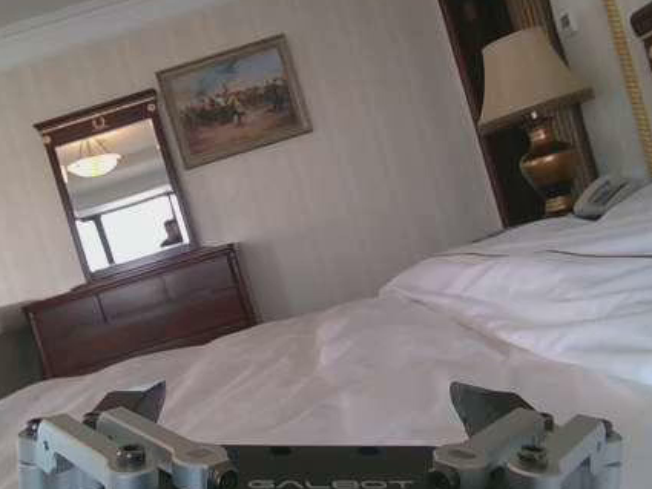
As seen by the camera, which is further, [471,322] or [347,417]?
[471,322]

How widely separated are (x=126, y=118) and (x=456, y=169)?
6.249ft

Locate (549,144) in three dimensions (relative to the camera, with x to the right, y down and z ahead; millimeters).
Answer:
(815, -364, 2267)

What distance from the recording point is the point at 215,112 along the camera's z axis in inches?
134.53

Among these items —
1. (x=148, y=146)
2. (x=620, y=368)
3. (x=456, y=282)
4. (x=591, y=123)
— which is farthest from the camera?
(x=148, y=146)

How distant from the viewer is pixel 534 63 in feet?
7.26

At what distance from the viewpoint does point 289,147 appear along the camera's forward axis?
346.4 cm

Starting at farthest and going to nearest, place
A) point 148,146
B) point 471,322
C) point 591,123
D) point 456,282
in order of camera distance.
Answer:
point 148,146, point 591,123, point 456,282, point 471,322

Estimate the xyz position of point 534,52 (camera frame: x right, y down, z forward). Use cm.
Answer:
(74.5, -68.8, 222.4)

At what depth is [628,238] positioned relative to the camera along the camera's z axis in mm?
768

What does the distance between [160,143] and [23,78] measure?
872 millimetres

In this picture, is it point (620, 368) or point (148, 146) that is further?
point (148, 146)

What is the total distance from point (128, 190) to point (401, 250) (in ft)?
5.25

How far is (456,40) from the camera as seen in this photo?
3.40 metres

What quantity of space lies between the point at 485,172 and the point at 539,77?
138.2cm

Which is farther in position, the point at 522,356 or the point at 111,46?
the point at 111,46

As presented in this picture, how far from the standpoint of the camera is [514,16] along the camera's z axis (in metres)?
2.67

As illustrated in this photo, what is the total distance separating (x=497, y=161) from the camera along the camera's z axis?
3407 mm

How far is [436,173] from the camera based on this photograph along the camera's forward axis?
11.596 feet

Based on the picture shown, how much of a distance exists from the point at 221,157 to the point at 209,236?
1.515ft

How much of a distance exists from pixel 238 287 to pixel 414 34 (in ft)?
5.86

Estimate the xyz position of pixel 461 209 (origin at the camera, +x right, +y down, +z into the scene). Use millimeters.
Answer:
(774, -202, 3546)

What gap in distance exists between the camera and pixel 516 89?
2217 millimetres
